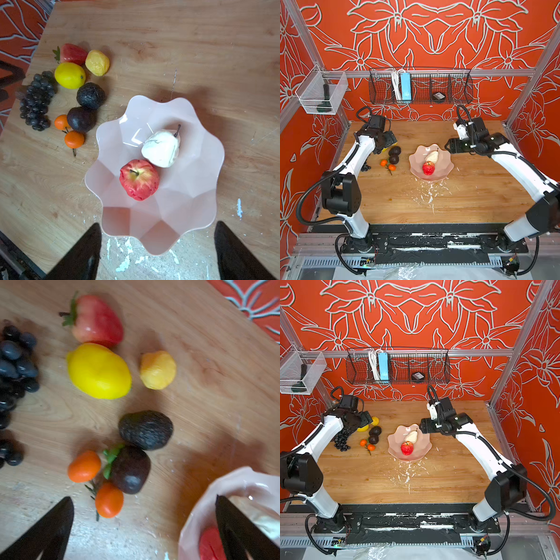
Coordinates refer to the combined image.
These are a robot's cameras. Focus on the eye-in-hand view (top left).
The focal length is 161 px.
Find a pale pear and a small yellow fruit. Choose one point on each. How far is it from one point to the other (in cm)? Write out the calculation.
Pale pear: pixel (162, 148), depth ≈ 26.6 cm
Small yellow fruit: pixel (97, 62), depth ≈ 39.9 cm
Difference across the image ≈ 24.7 cm
Depth difference = 39.9 - 26.6 = 13.3 cm
Total distance = √(difference across the image² + depth difference²) = √(24.7² + 13.3²) = 28.1 cm
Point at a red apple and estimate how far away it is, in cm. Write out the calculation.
Position in the image: (139, 179)
Opposite edges: (129, 162), (151, 195)
Apparent span = √((151 - 129)² + (195 - 162)²) = 40 px
Physical span ≈ 6.9 cm
Distance from the camera = focal length · physical span / apparent span = 161 · 6.9 / 40 = 27.8 cm
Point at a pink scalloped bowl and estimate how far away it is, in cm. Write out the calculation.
Position in the image: (187, 205)
Opposite edges: (91, 165), (217, 183)
Apparent span = √((217 - 91)² + (183 - 165)²) = 127 px
Physical span ≈ 23.9 cm
Distance from the camera = focal length · physical span / apparent span = 161 · 23.9 / 127 = 30.3 cm
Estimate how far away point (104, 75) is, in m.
0.440
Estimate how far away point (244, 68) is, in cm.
32.1
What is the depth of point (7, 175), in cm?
48.7
